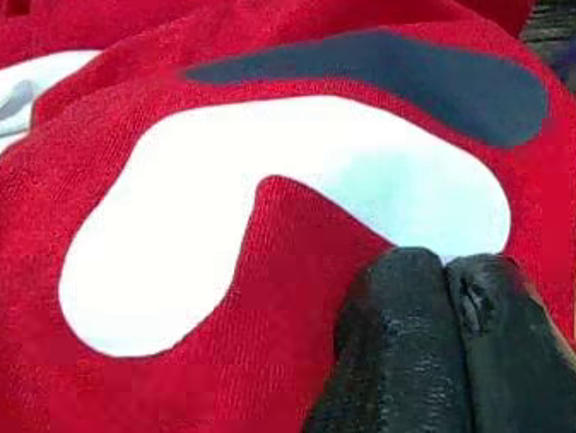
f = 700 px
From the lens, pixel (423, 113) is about 13 centimeters away.
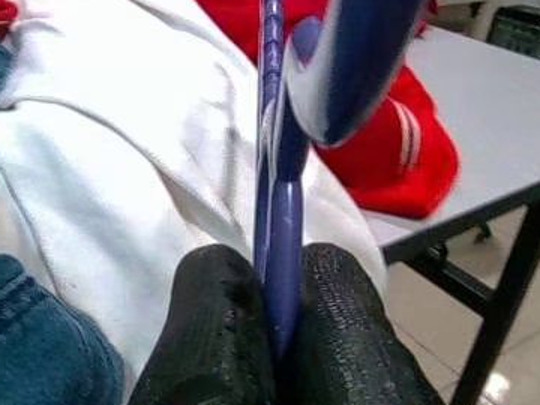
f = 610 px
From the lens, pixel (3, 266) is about 17 centimeters away.
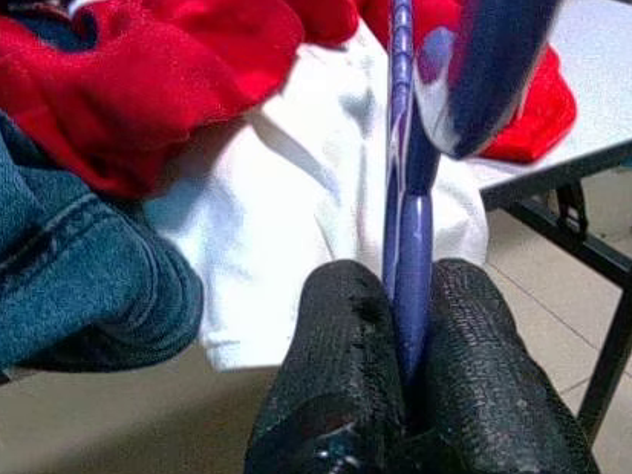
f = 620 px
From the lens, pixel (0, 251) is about 17 centimeters away.
